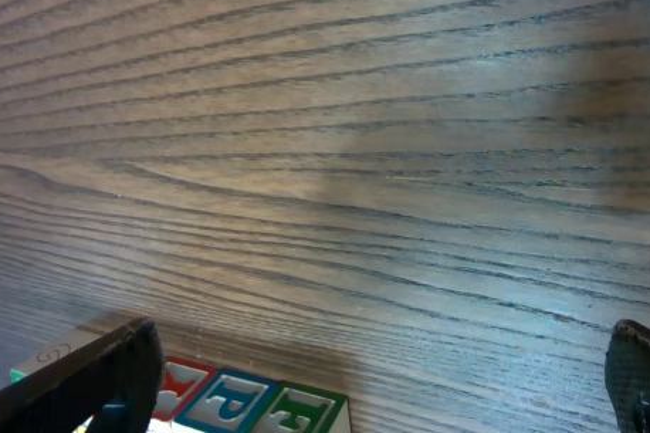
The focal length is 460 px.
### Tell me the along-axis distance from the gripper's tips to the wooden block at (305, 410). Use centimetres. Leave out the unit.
4.5

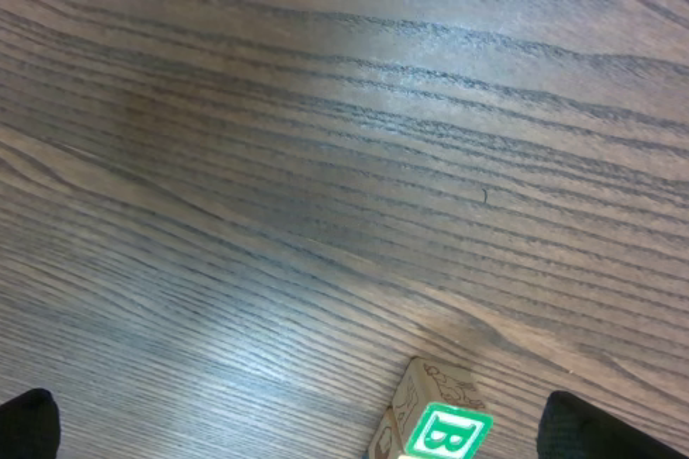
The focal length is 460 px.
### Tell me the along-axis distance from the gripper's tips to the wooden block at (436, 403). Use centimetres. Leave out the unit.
6.9

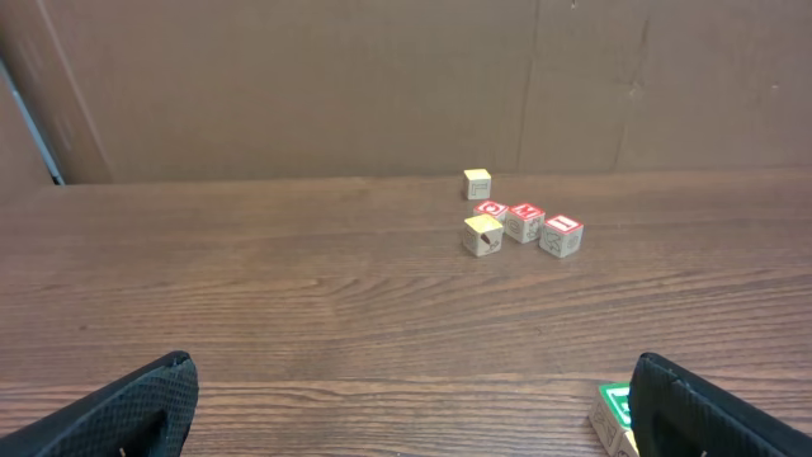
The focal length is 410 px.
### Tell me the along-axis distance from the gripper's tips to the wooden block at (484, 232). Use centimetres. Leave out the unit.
30.1

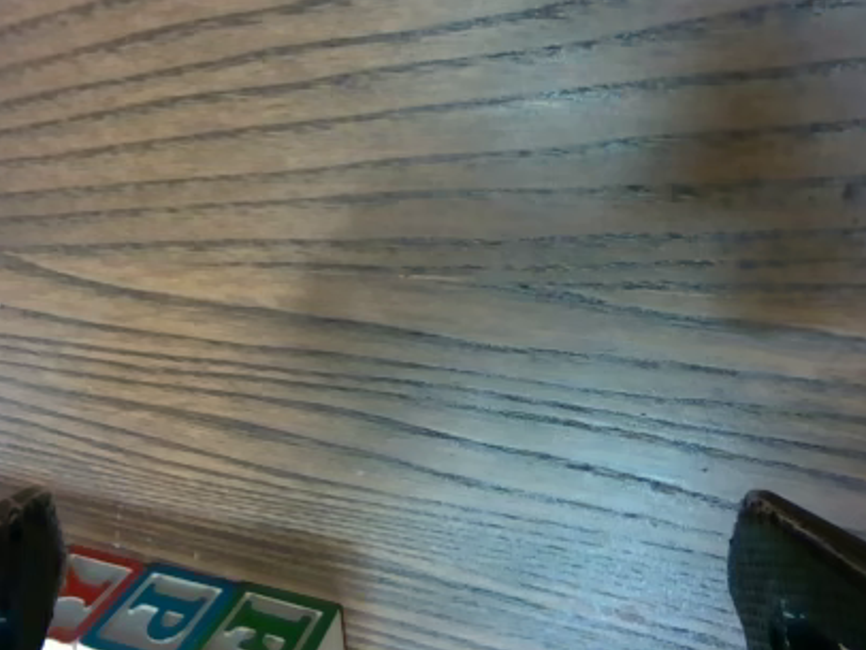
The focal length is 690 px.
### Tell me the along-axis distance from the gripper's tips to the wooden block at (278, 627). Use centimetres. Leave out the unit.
4.5

